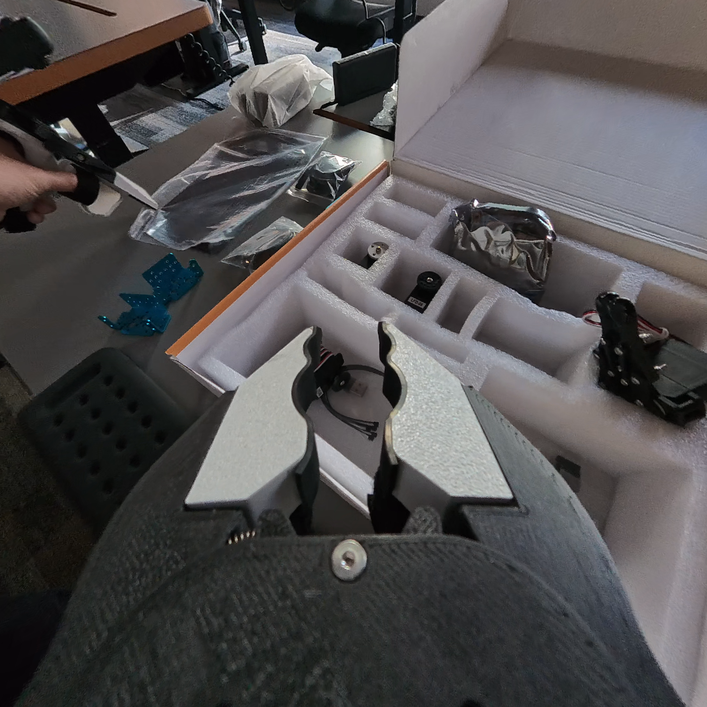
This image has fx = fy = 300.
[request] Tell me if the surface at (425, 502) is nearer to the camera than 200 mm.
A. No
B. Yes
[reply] B. Yes
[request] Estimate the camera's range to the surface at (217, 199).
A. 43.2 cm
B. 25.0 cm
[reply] A. 43.2 cm
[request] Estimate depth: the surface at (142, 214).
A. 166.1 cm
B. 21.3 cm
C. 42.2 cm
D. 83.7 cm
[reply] C. 42.2 cm
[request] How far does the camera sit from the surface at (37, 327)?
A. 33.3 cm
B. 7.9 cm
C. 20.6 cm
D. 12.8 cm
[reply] A. 33.3 cm
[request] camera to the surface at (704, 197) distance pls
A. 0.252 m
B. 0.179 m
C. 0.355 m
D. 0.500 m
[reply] A. 0.252 m
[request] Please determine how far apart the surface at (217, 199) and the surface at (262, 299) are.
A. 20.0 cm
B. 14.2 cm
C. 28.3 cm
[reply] C. 28.3 cm
